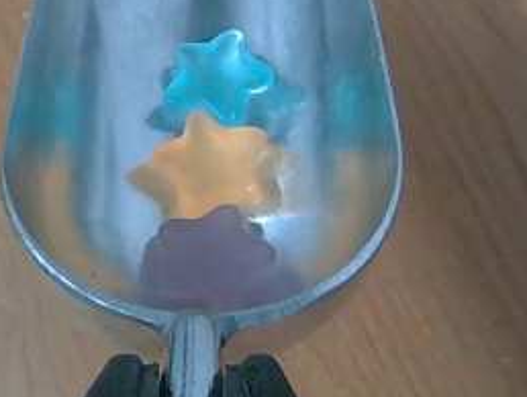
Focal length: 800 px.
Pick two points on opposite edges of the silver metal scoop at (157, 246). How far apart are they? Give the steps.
Real span ≈ 4.6 cm
Edge pixels: (27, 246), (376, 246)
Span in pixels = 376 - 27 = 349 px
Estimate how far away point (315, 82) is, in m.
0.123
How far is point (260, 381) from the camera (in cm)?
8.3
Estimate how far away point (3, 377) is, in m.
0.238
